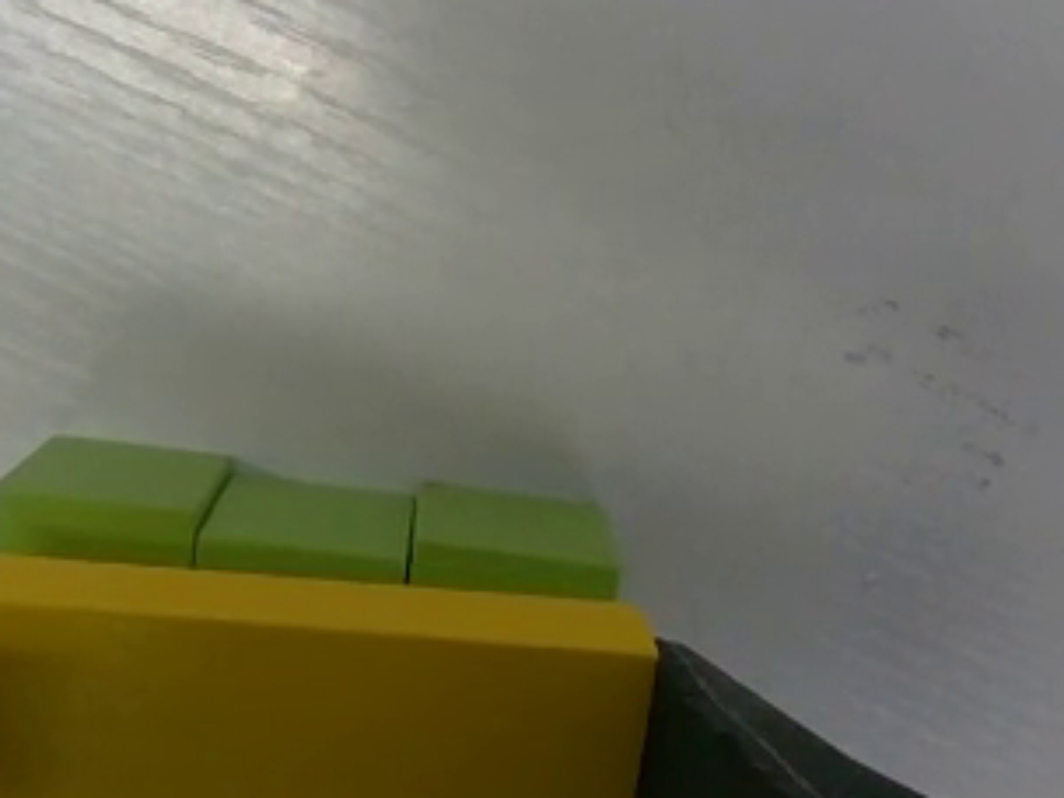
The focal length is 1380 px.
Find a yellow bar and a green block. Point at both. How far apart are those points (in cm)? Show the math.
Yellow bar: at (138, 698), depth ≈ 14.2 cm
Green block: at (285, 526), depth ≈ 16.2 cm
Offset across the image ≈ 2.3 cm
Depth offset = 16.2 - 14.2 = 2.0 cm
Straight-line distance = √(offset across the image² + depth offset²) = √(2.3² + 2.0²) = 3.0 cm
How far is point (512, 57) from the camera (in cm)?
16.8
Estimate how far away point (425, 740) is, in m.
0.141
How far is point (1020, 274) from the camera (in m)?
0.169
